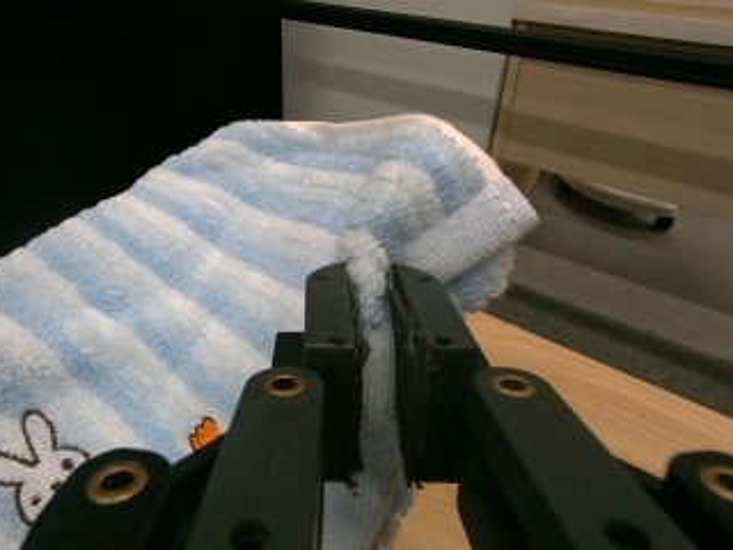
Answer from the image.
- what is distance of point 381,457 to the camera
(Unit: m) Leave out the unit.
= 0.091
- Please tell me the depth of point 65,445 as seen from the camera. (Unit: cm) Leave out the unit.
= 10.3
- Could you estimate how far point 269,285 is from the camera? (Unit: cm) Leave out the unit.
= 13.5
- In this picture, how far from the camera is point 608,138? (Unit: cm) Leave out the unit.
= 123.4
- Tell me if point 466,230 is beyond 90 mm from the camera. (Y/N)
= Y
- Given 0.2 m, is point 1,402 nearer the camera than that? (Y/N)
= Y
